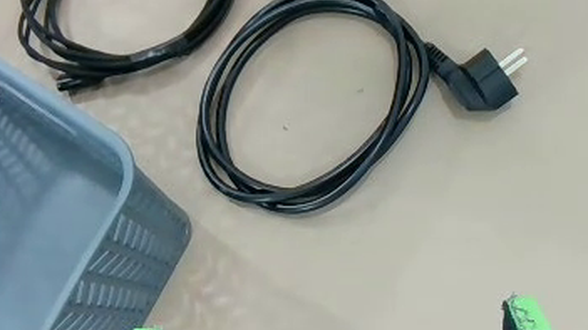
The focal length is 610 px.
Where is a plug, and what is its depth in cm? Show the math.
Location: (479, 84)
Edge pixels: (473, 109), (476, 54)
Size in pixels = √((476 − 473)² + (109 − 54)²) = 55 px
Physical size ≈ 3.5 cm
Depth = focal length × physical size / size in pixels = 610 × 3.5 / 55 = 38.8 cm
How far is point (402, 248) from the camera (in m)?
0.369
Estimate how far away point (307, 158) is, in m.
0.391
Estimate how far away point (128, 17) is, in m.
0.434
